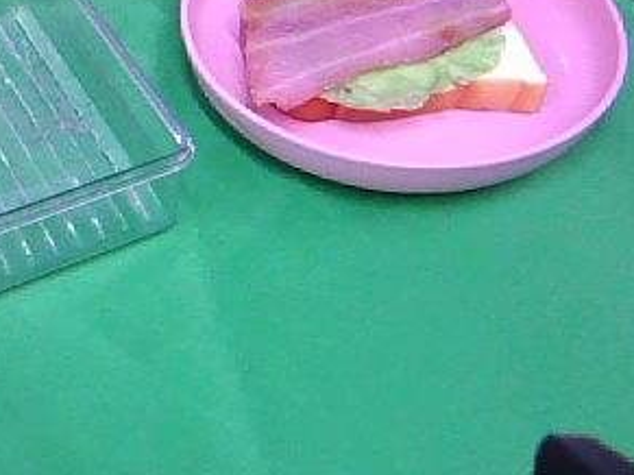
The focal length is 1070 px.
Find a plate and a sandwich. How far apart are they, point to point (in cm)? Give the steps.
Plate: pixel (452, 151), depth ≈ 49.7 cm
Sandwich: pixel (364, 33), depth ≈ 50.7 cm
Gap in the image plane ≈ 6.8 cm
Depth gap = 50.7 - 49.7 = 1.0 cm
Straight-line distance = √(gap in the image plane² + depth gap²) = √(6.8² + 1.0²) = 6.9 cm
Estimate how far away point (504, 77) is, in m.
0.502
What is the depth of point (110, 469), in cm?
39.6
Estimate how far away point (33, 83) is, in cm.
53.0
